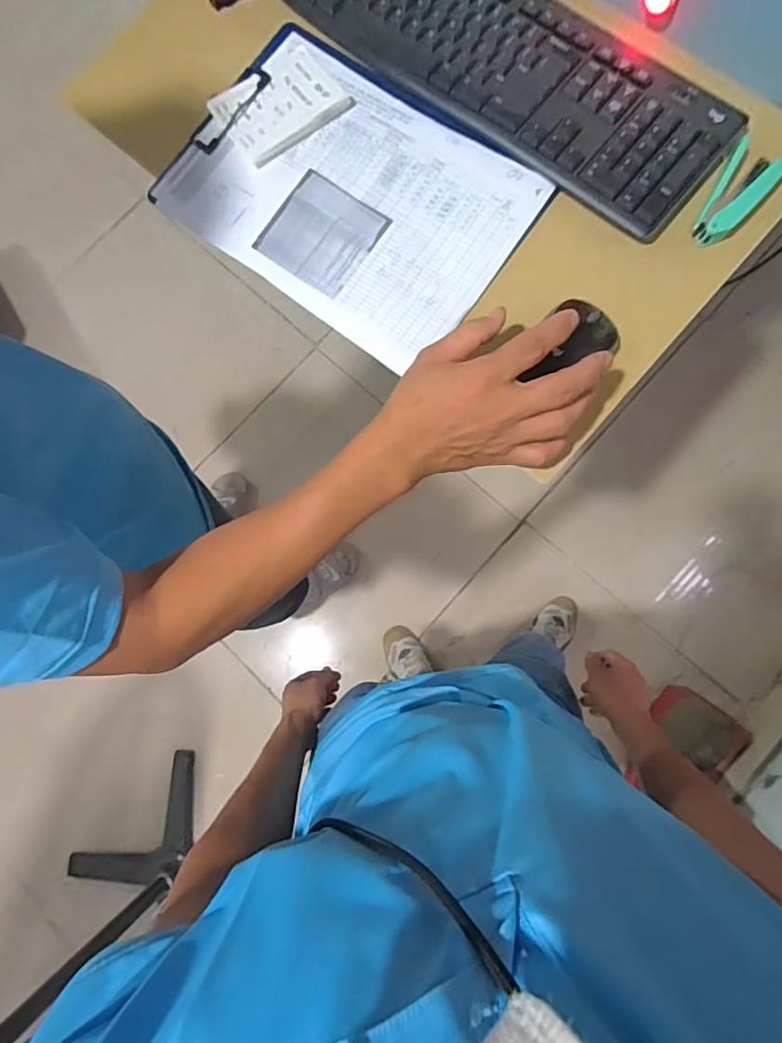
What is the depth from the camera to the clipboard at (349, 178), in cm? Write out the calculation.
Opposite edges: (208, 111), (480, 298)
Real size across the view ≈ 29.5 cm
Apparent size = √((480 - 208)² + (298 - 111)²) = 330 px
Focal length ≈ 530 px
Depth = focal length × real size / apparent size = 530 × 29.5 / 330 = 47.4 cm
